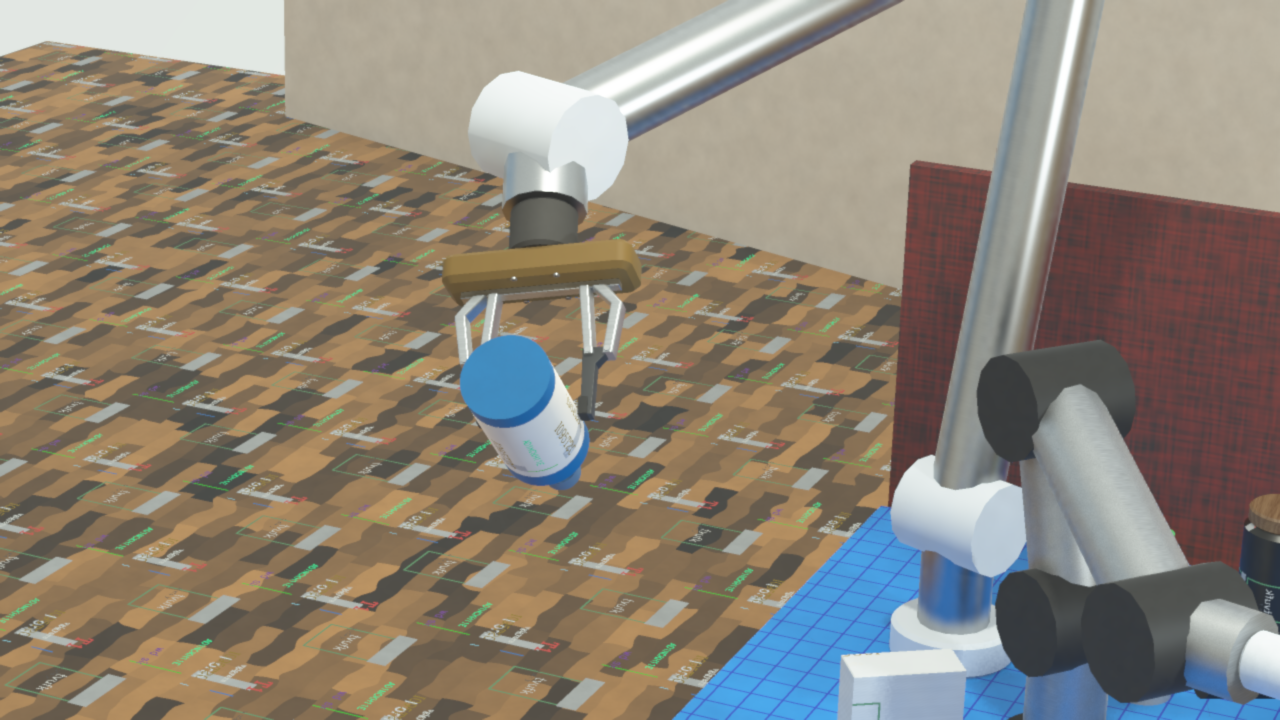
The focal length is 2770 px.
<question>5 meters — is the spot at pixel (1063, 675) closer than that to the camera? Reply YES or NO.</question>
<answer>YES</answer>
<question>Is the camera more than 1.4 meters away from the spot at pixel (1028, 81)? Reply YES or NO.</question>
<answer>YES</answer>
<question>Compute the depth of the spot at pixel (834, 485) in camera coordinates. Measure in m.</question>
<answer>About 5.11 meters</answer>
